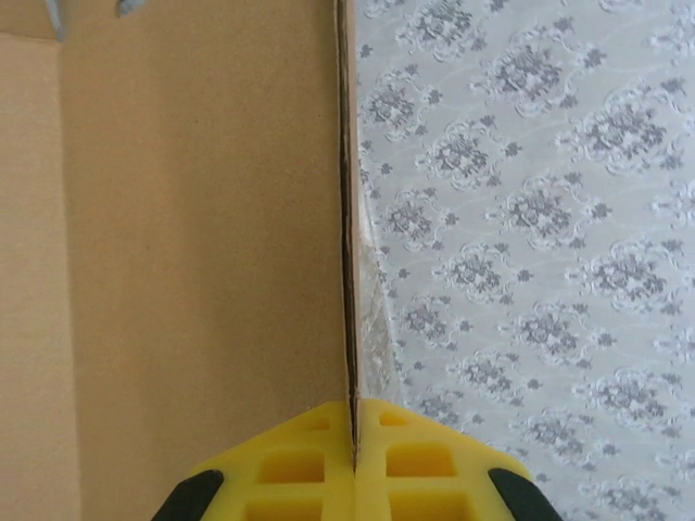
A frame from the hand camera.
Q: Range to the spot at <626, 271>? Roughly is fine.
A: Estimated at 345 millimetres.
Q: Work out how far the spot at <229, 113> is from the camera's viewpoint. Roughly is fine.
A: Roughly 138 millimetres.
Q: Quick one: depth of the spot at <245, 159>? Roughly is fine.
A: 136 millimetres from the camera.
